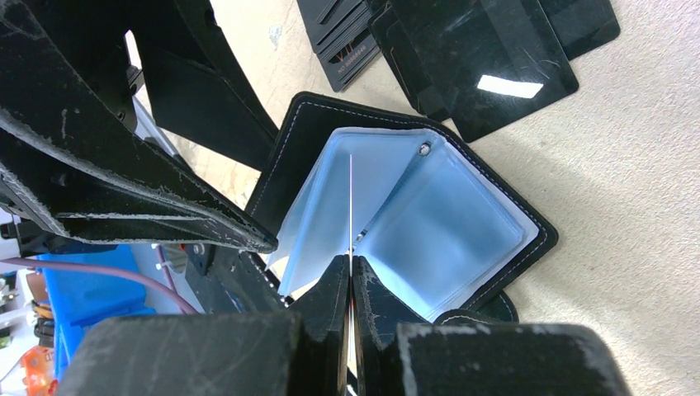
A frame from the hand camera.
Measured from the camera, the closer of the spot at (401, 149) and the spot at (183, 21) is the spot at (183, 21).
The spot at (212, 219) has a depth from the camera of 136 mm.
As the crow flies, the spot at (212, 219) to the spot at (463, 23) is 135 mm.
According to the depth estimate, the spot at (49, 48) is 80 mm from the camera.
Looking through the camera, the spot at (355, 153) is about 153 mm away.
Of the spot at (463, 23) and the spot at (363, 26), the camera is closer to the spot at (463, 23).
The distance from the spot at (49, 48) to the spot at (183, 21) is 49 mm.
